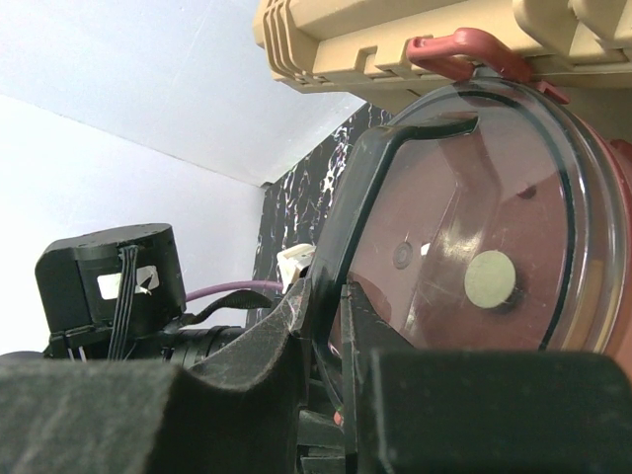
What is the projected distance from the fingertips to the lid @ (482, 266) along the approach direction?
Around 10 millimeters
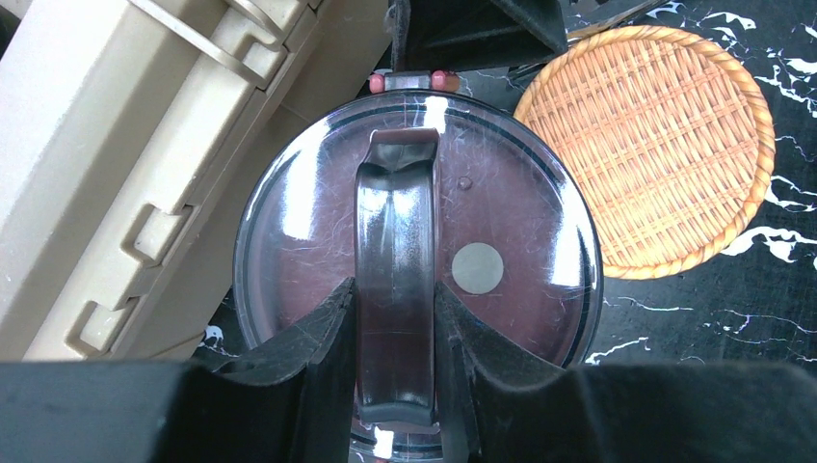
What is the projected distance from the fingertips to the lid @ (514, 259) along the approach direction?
Around 14 millimeters
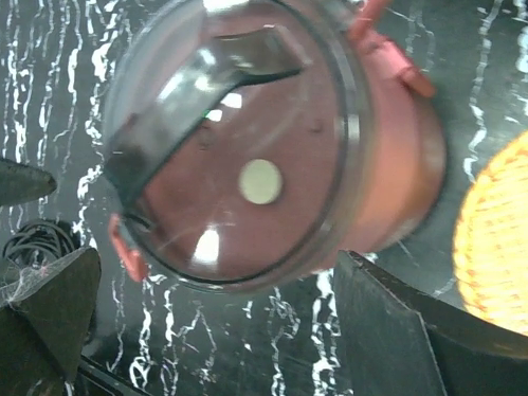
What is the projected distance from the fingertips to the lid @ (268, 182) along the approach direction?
Around 54 millimeters
